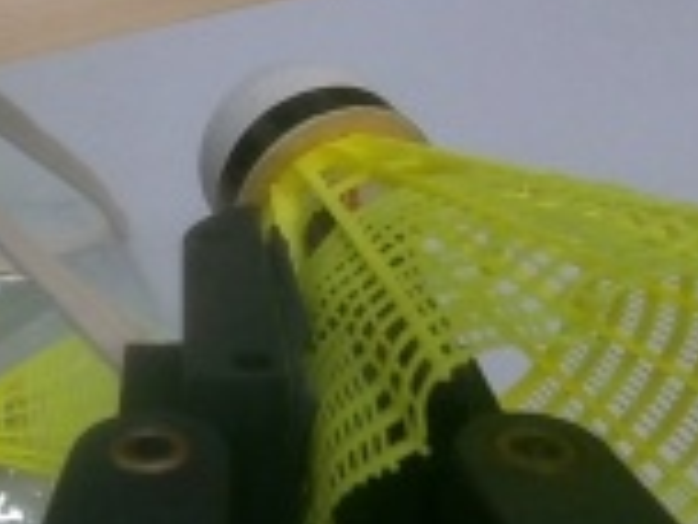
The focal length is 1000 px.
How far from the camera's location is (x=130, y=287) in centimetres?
37.5

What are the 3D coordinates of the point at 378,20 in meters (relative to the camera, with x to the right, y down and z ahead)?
(0.012, -0.115, 0.479)

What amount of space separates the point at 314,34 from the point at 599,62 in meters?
0.147

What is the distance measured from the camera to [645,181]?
487mm

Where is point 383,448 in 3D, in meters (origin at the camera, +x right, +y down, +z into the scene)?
(0.002, 0.015, 0.082)

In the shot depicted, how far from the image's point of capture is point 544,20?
51.5 centimetres

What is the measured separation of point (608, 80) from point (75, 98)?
0.858 feet

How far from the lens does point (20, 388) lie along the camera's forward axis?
0.306 meters

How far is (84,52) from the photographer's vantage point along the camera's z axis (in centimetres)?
41.5

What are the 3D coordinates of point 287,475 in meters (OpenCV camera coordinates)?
(-0.005, 0.018, 0.084)

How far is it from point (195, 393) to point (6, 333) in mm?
290

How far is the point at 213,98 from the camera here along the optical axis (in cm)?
42.7

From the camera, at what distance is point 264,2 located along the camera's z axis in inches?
19.30

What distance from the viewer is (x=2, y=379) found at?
310 mm

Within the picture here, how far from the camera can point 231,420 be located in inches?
3.24
